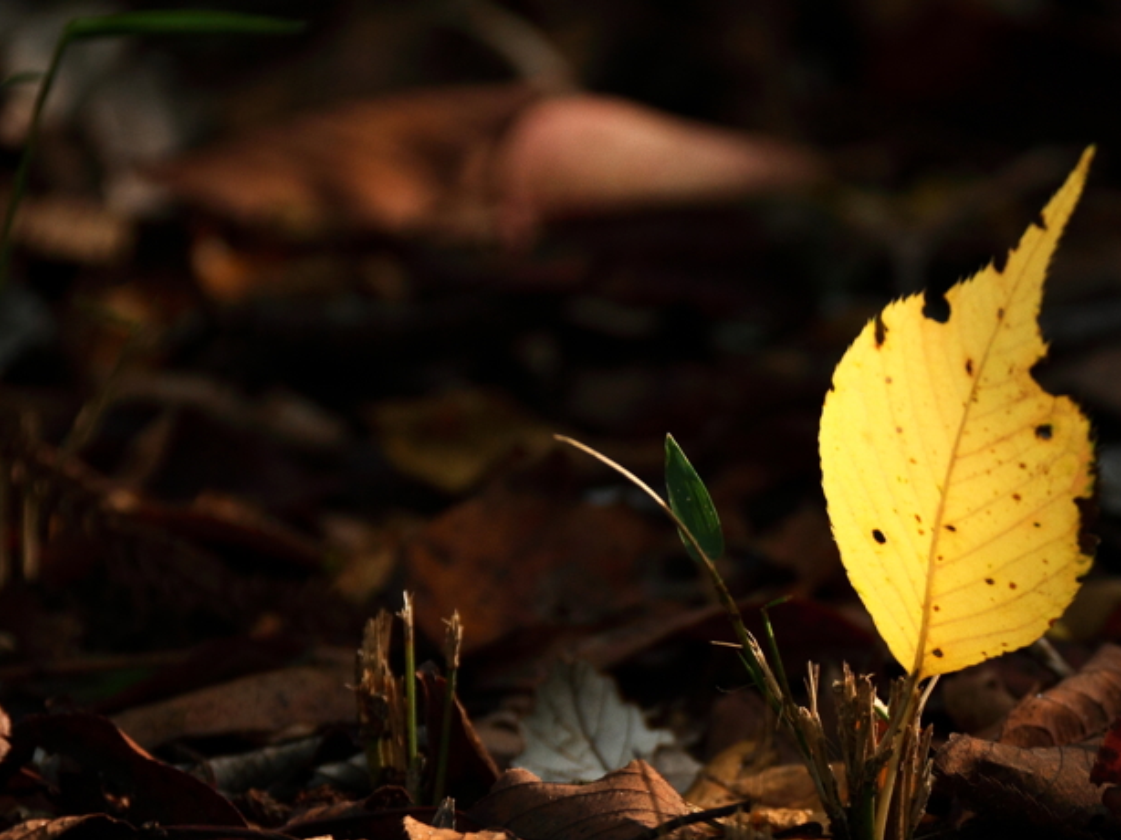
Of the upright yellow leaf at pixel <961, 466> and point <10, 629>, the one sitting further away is point <10, 629>.
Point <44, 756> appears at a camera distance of 366 millimetres.
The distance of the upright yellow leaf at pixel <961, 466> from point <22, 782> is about 178 millimetres.
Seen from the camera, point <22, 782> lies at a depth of 367 millimetres.
